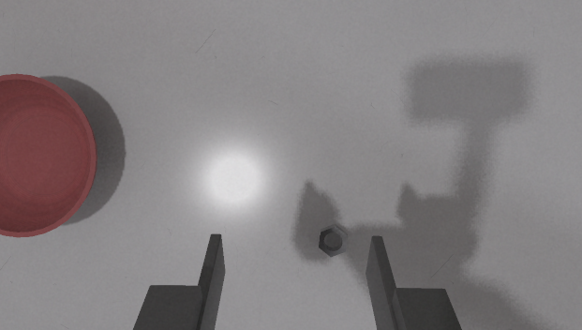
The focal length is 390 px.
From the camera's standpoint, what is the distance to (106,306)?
0.815 feet

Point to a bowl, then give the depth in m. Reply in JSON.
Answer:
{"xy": [19, 156], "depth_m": 0.244}

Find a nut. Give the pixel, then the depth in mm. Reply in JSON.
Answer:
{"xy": [337, 248], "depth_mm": 229}

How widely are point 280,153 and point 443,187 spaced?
0.099 meters

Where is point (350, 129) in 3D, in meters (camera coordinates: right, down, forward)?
(0.036, -0.021, 0.232)

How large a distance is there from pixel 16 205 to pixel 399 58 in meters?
0.250

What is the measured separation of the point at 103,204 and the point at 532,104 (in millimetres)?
266

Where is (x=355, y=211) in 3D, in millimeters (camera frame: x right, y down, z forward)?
(39, 28, 234)

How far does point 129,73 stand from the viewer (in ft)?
0.788

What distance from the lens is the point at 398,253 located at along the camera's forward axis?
23.3cm

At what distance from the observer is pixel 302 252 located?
0.237 m

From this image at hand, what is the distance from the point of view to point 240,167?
0.780 feet

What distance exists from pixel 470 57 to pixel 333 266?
148 mm

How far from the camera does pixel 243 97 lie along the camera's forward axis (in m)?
0.236

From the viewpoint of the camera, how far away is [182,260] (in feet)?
0.798

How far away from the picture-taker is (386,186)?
232mm
